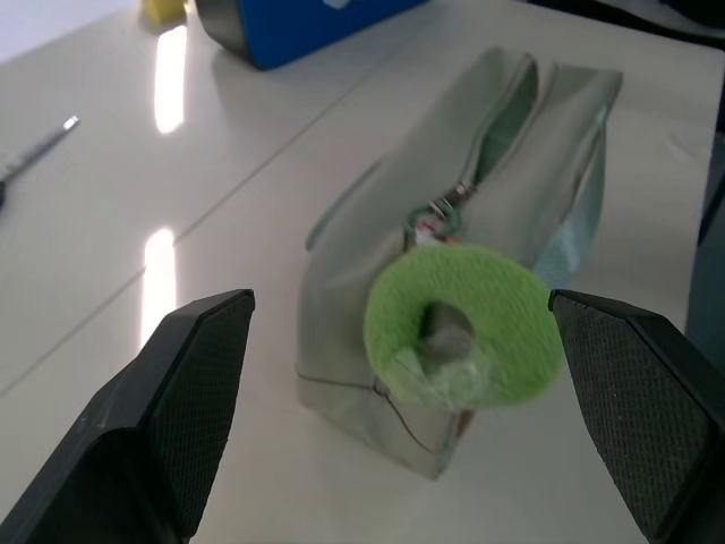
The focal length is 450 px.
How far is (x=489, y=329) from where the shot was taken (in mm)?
143

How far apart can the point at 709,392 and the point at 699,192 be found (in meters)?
0.44

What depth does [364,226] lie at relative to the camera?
196 millimetres

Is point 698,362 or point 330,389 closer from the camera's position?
point 698,362

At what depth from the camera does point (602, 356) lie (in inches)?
3.26

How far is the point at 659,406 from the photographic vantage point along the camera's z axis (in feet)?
0.22

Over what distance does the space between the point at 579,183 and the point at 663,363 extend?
0.18 meters

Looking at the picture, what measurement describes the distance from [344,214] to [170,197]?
245 millimetres

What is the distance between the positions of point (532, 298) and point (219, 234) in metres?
0.28

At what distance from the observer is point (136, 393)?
0.203ft

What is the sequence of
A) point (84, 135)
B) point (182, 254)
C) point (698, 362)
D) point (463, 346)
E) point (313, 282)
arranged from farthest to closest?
point (84, 135) > point (182, 254) > point (313, 282) > point (463, 346) > point (698, 362)

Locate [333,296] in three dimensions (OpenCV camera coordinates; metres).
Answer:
(-0.012, 0.010, 0.187)

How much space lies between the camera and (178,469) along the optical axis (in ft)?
0.21

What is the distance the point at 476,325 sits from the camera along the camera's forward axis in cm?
14.7

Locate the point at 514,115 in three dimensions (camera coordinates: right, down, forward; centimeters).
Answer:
(8.6, -8.9, 25.0)

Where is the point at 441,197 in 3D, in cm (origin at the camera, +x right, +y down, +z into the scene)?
(3.6, -3.4, 20.4)

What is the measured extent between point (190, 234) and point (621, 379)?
339 mm

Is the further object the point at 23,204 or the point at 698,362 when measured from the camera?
the point at 23,204

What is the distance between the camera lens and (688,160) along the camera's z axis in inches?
16.79

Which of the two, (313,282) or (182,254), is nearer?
(313,282)

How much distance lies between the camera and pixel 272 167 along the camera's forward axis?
1.341ft

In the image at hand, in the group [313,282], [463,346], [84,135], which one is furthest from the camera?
[84,135]

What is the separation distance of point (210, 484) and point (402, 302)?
102 millimetres
